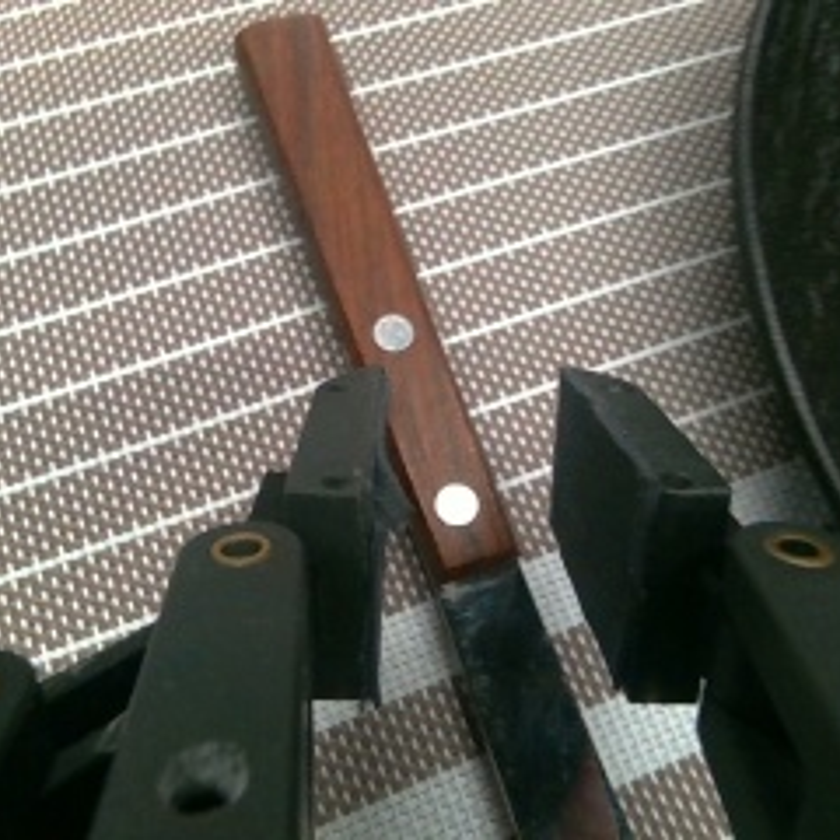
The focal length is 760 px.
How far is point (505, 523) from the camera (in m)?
0.11
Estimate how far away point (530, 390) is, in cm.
12.3
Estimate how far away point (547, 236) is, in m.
0.13
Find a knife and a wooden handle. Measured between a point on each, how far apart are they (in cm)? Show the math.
Knife: pixel (516, 694), depth ≈ 10.4 cm
Wooden handle: pixel (285, 50), depth ≈ 12.6 cm
Difference across the image ≈ 10.6 cm
Depth difference = 12.6 - 10.4 = 2.2 cm
Total distance = √(difference across the image² + depth difference²) = √(10.6² + 2.2²) = 10.8 cm
